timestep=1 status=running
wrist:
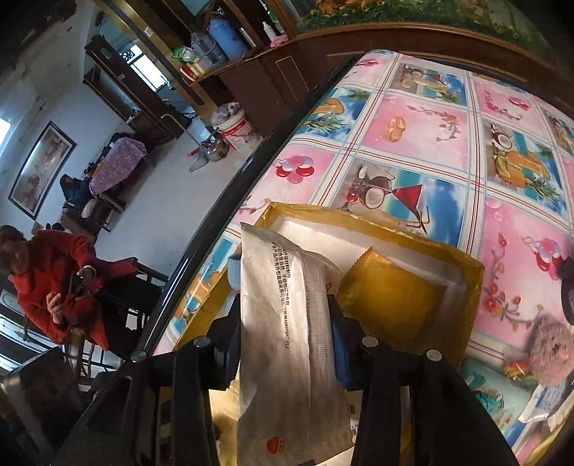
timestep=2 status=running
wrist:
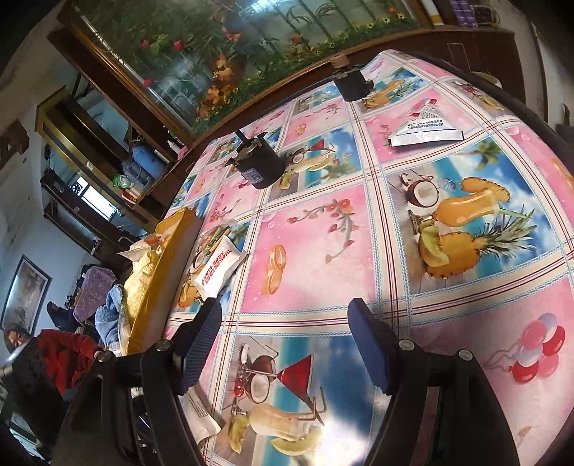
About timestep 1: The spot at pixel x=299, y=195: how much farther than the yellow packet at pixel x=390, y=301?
around 9.1 centimeters
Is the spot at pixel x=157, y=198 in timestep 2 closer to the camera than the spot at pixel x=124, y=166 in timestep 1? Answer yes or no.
yes
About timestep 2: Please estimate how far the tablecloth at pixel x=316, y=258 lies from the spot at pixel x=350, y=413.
around 12.7 centimeters
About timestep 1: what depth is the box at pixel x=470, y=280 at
around 10.3 centimeters
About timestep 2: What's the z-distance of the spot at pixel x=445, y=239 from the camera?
around 12.6 centimeters
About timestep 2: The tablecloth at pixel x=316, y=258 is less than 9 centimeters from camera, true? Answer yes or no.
no
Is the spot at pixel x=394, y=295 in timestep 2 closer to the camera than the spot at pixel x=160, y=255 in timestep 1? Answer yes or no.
yes
